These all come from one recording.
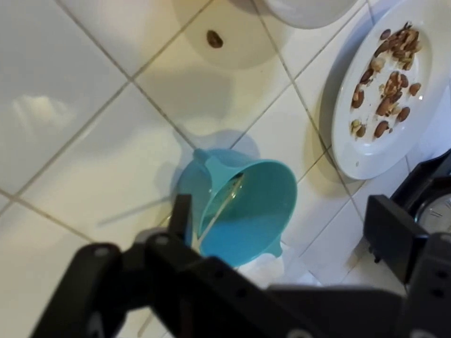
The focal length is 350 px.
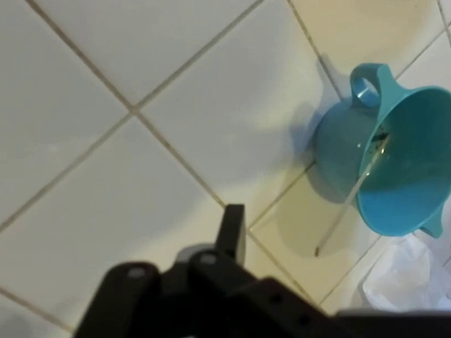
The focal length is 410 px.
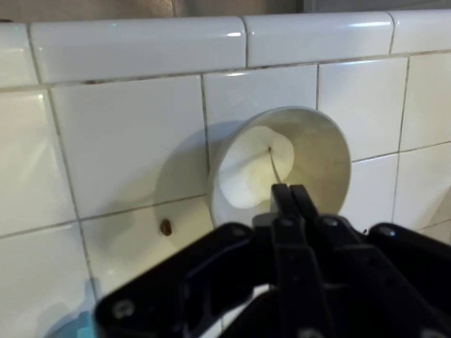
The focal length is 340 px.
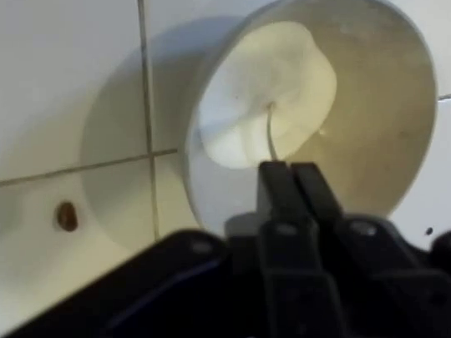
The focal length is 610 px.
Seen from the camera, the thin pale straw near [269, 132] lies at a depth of 326 mm.
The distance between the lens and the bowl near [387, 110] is 316 mm.
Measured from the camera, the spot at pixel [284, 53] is 310 mm away.
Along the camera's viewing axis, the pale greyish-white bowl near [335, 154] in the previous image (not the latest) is 307 mm out.
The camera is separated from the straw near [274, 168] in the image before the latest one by 328 mm.
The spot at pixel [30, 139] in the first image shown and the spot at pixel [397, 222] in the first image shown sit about 211 mm from each other.
